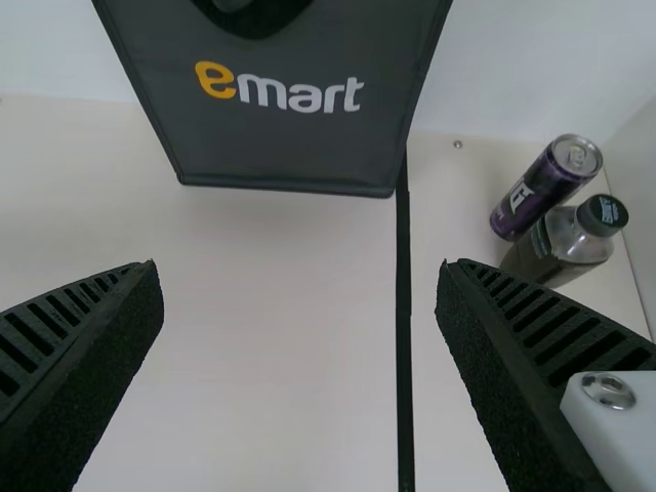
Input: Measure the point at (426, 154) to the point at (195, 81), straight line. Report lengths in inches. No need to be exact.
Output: 14
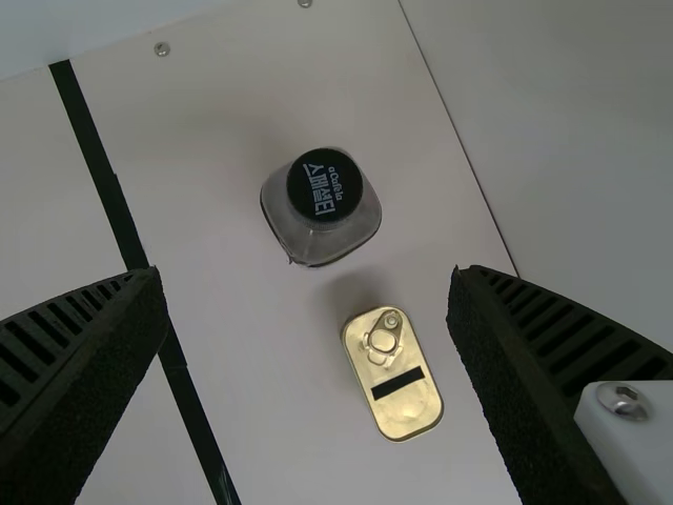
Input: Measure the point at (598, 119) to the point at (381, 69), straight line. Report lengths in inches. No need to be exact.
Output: 8
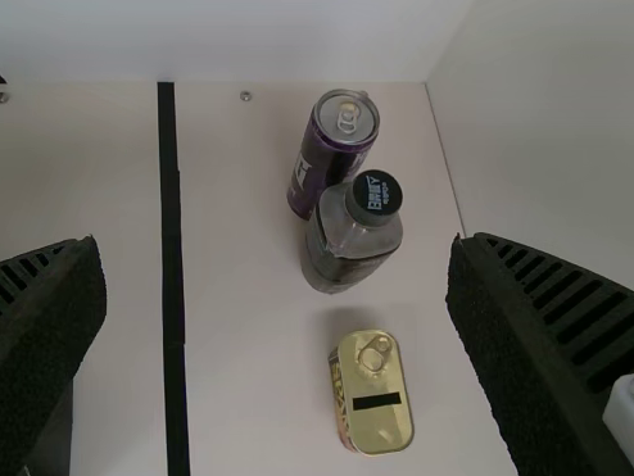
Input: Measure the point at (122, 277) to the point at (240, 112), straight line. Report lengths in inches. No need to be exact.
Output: 9
